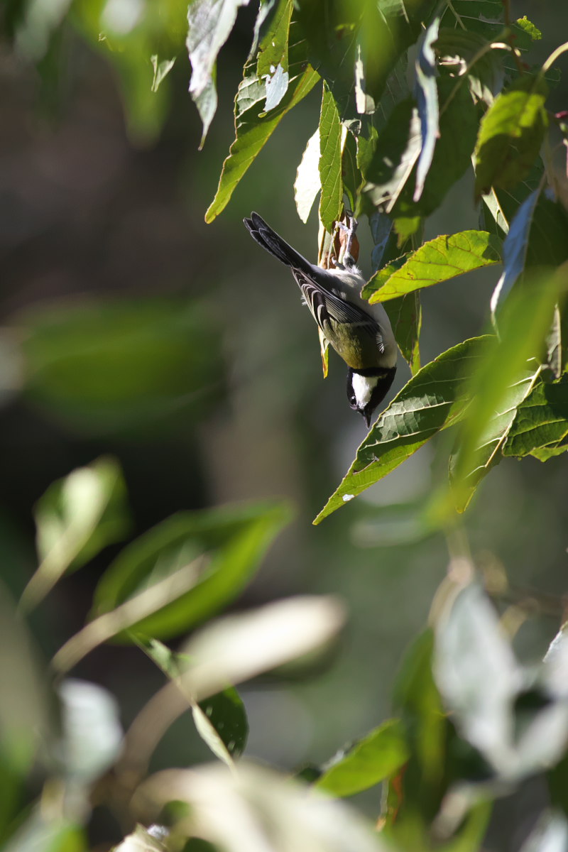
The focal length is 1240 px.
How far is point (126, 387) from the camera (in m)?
0.351
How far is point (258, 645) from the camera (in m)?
0.414
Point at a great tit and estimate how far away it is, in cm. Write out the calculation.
Pixel: (341, 317)
Opposite edges: (257, 213), (387, 392)
Size in the image = sqrt((387 - 257)**2 + (392 - 213)**2) = 221 px
Actual size ~ 12.5 cm
Depth = focal length * actual size / size in the image = 1240 * 12.5 / 221 = 70.1 cm
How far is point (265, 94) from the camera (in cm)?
45.7
